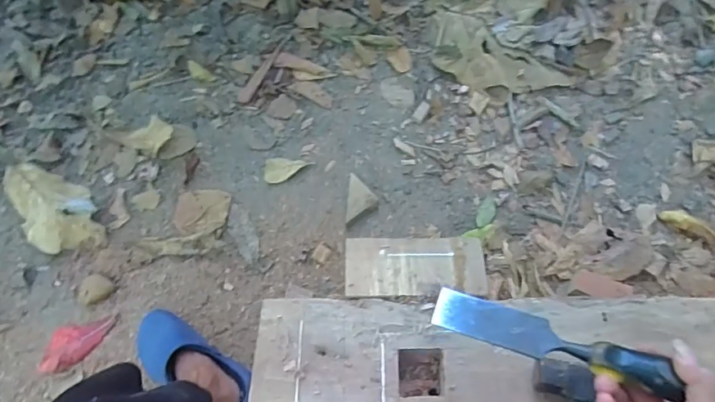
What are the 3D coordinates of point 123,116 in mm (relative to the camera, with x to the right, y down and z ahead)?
(-556, -202, 1157)

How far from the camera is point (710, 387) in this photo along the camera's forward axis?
35.2 centimetres

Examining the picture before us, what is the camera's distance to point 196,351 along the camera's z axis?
84.1 cm

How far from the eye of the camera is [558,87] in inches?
44.80

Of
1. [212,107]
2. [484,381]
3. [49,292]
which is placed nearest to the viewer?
[484,381]

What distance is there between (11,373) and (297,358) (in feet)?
2.270

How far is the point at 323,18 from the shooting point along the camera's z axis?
1.257 metres

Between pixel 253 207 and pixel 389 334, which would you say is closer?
pixel 389 334

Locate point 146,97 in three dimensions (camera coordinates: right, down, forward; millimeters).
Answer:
(-511, -251, 1179)

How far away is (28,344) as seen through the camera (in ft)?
3.053

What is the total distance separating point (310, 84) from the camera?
1.187 meters

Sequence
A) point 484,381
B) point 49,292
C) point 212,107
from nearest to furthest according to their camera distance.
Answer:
1. point 484,381
2. point 49,292
3. point 212,107

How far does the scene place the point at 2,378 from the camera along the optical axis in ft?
2.967

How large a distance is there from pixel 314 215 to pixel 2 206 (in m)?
0.673

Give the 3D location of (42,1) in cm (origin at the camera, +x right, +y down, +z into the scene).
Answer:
(-83.7, -53.3, 129.4)

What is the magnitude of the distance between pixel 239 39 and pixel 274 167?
0.392m

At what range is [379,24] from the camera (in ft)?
4.094

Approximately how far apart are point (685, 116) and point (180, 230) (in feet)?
3.779

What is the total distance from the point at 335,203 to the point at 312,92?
0.303 m

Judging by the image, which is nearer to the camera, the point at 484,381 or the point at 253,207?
the point at 484,381

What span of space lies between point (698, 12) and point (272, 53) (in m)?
1.062

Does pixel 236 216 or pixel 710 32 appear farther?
pixel 710 32

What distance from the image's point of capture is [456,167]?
3.537 ft
